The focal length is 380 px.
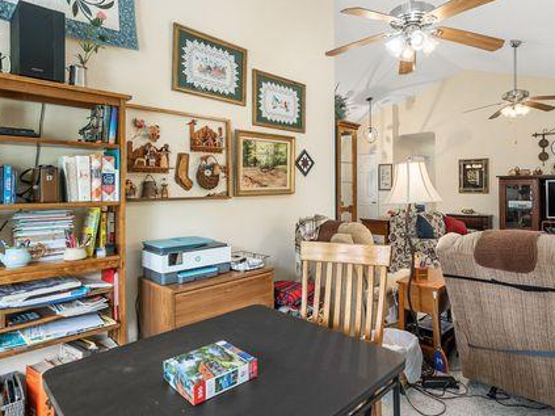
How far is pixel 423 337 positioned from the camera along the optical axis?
275cm

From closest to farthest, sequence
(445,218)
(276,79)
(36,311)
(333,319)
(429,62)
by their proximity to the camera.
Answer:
(333,319), (36,311), (276,79), (445,218), (429,62)

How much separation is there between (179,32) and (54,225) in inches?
60.4

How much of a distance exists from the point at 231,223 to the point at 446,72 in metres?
5.77

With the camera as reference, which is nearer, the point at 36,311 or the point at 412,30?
the point at 36,311

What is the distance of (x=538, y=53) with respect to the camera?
15.5ft

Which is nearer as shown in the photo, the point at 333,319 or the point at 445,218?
the point at 333,319

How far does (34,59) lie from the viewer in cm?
199

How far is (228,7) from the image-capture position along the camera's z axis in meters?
3.12

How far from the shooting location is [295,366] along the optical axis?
117 cm

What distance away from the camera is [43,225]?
2177mm

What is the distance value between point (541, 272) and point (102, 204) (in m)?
2.23

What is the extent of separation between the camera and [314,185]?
394cm

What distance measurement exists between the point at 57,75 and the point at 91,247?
0.89m

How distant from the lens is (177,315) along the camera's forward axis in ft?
7.47

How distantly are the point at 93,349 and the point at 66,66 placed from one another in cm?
158

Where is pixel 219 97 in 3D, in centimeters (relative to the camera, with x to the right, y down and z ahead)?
(-43, -86, 307)

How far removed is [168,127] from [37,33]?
0.93 m

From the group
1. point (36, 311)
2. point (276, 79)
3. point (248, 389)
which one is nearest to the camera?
point (248, 389)

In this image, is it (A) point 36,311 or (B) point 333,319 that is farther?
(A) point 36,311

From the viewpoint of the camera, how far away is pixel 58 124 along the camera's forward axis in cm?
233

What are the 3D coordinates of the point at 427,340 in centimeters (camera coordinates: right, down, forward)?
(111, 98, 272)

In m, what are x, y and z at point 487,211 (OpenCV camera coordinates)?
(3.90, 0.07, 6.69)
